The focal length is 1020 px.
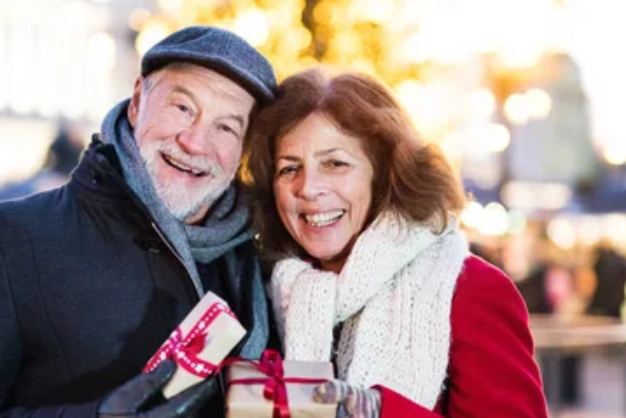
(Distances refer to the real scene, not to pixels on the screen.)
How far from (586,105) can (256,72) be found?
227 ft

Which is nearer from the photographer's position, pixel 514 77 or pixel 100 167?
pixel 100 167

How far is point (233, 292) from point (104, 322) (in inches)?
15.1

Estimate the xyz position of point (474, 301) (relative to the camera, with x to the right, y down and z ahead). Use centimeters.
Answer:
(41, 23, 259)

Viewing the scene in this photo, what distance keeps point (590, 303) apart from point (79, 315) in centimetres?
1568

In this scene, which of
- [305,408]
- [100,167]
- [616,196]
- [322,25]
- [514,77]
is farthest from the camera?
[616,196]

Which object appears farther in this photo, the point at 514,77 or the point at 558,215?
the point at 558,215

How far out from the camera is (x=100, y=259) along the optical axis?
2427 millimetres

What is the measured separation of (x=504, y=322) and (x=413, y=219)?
0.35 metres

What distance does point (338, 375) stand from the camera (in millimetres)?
2660

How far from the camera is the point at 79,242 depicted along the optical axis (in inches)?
95.8

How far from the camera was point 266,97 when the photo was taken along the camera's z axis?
109 inches

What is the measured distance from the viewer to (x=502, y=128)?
11.6 m

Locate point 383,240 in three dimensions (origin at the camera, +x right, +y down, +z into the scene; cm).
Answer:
(18, 8, 262)

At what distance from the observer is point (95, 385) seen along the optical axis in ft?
7.70

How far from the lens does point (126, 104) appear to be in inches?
109

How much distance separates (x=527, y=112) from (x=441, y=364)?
1215 centimetres

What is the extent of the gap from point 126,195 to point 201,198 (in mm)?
226

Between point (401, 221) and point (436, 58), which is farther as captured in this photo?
point (436, 58)

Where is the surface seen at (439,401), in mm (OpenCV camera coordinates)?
(327, 495, 2626)

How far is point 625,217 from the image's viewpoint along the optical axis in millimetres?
26091

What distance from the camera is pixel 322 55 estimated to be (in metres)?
7.46

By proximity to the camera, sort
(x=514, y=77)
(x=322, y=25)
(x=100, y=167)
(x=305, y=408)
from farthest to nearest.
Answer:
(x=514, y=77) → (x=322, y=25) → (x=100, y=167) → (x=305, y=408)
